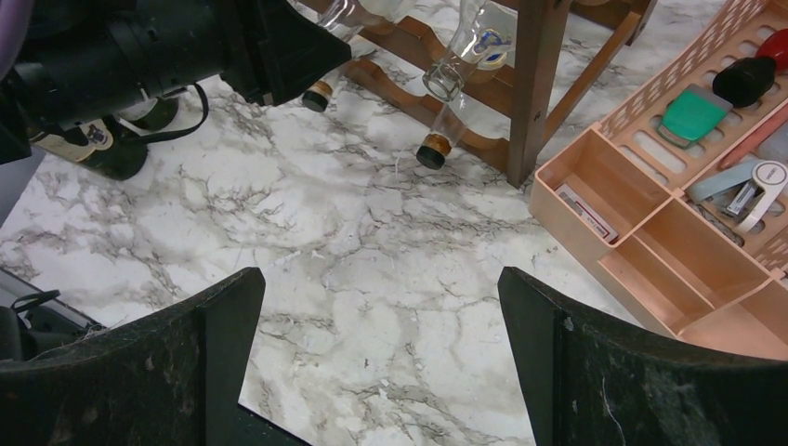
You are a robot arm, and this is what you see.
If the wine rack at column 516, row 93 were pushed directly toward the centre of the photo, which way would it move in the image, right or left?
A) right
B) left

B) left

Suppose the image is cut down the middle and the two halves trade places. Would the part of the wine rack at column 516, row 93 then sit in the left-hand half?
A) no
B) yes

B) yes

